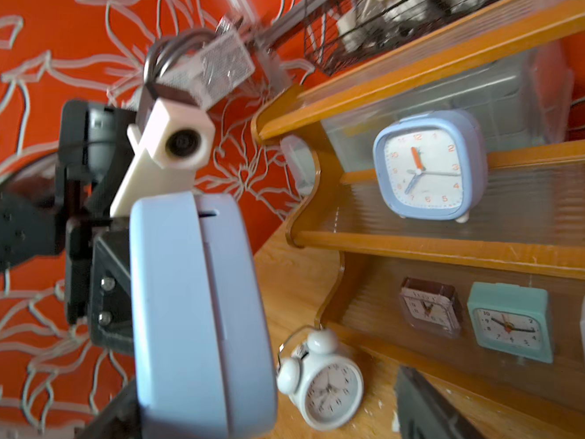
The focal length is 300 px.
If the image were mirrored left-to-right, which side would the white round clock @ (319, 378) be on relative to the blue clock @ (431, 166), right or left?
right
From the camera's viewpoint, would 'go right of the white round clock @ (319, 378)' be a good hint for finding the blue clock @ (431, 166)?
yes
